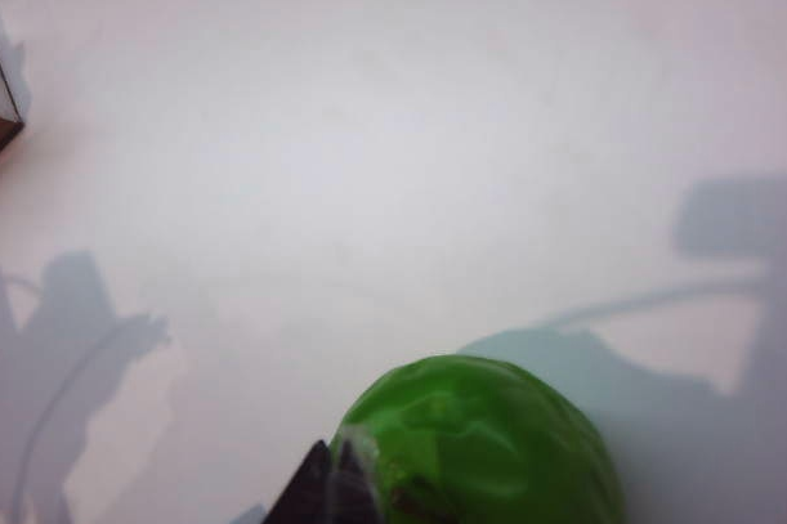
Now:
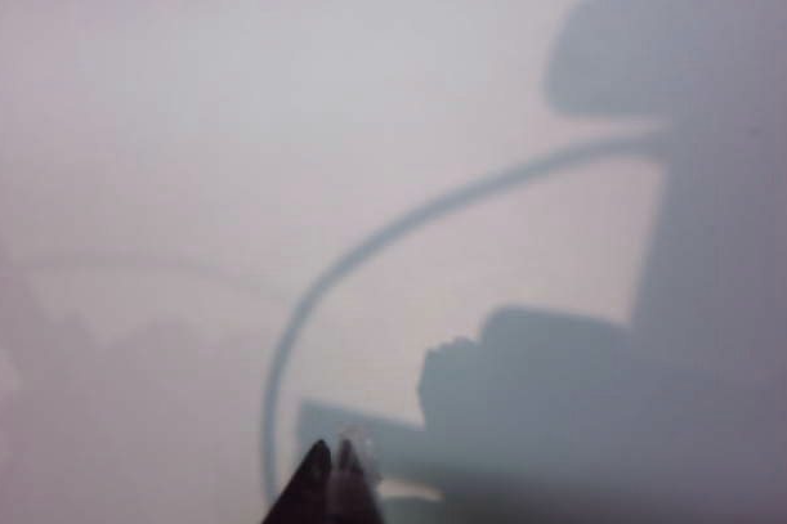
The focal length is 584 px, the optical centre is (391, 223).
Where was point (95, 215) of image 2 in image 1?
[255, 248]
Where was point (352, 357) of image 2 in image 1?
[430, 335]
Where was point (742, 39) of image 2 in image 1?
[672, 137]
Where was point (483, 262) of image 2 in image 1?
[519, 269]
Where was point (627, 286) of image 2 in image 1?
[610, 281]
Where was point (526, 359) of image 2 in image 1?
[547, 331]
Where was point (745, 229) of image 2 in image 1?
[679, 245]
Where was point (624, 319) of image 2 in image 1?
[609, 302]
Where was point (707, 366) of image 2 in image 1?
[661, 329]
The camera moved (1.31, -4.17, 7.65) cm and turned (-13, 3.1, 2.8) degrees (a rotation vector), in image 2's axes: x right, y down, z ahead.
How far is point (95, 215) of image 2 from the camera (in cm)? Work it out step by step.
In image 1: (255, 248)
Lens distortion: small
Without the rotation = (255, 248) rotated by (13, -3.1, -2.8) degrees = (217, 121)
Shift in x = 217 - 95 = 122 px
Pixels from centre = 217 - 391 = -174 px
Depth = (focal length * move right - pixels from centre * move ahead) / shift = (584 * 1.31 - (-174) * 7.65) / 122 = (765.04 - (-1331.1)) / 122 = 2096.14 / 122 = 17.2 cm
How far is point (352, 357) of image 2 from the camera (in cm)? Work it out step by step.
In image 1: (430, 335)
Lens distortion: small
Without the rotation = (430, 335) rotated by (13, -3.1, -2.8) degrees = (400, 200)
Shift in y = 200 - 357 = -157 px
Pixels from centre = 200 - 223 = -23 px
Depth = (focal length * move down - pixels from centre * move ahead) / shift = (584 * (-4.17) - (-23) * 7.65) / (-157) = (-2435.28 - (-175.95)) / (-157) = -2259.33 / (-157) = 14.4 cm
